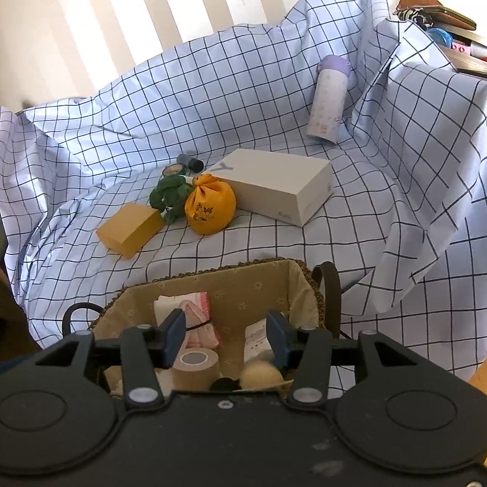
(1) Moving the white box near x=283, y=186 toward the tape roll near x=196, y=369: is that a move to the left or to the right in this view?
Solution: left
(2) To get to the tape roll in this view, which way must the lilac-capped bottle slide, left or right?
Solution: left
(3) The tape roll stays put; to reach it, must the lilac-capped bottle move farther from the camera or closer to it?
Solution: closer
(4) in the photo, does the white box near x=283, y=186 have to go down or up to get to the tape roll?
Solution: down
